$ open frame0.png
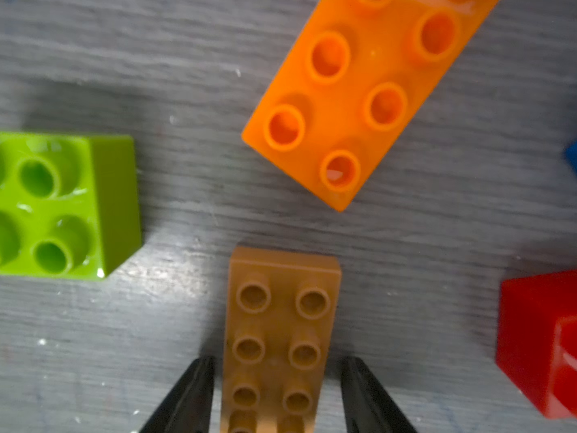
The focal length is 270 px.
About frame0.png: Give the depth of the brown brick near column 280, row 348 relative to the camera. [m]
0.079 m, roughly.
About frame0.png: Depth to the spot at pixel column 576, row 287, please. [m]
Close to 0.077 m.
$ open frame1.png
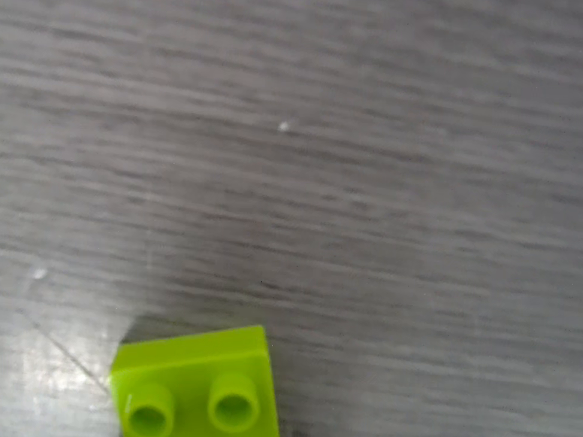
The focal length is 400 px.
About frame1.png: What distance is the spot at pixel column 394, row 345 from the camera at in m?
The spot at pixel column 394, row 345 sits about 0.089 m away.
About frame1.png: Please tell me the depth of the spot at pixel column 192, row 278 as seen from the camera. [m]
The depth is 0.079 m.
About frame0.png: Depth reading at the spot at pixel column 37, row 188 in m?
Looks like 0.060 m.
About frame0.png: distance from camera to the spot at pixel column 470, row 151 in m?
It's about 0.073 m away.
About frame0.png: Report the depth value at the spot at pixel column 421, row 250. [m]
Looks like 0.082 m.
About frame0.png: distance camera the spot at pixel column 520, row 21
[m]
About 0.064 m from the camera.
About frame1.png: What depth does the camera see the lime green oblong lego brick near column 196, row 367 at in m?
That's 0.073 m.
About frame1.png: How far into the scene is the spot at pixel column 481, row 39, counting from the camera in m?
I'd say 0.076 m.
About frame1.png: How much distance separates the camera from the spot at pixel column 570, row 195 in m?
Roughly 0.085 m.
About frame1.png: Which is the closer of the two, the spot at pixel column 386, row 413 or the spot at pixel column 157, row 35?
Looks like the spot at pixel column 157, row 35.
